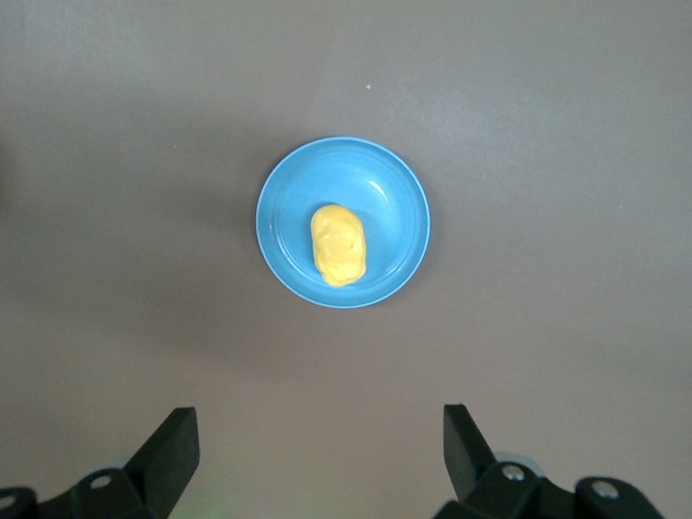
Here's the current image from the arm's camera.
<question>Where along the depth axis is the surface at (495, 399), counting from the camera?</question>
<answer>54.9 centimetres</answer>
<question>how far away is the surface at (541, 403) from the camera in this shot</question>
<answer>54.6 centimetres</answer>
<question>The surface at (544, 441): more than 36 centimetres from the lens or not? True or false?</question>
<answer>true</answer>
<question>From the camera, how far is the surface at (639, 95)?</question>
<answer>43.8 centimetres</answer>
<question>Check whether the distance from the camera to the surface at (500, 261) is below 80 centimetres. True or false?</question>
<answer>true</answer>
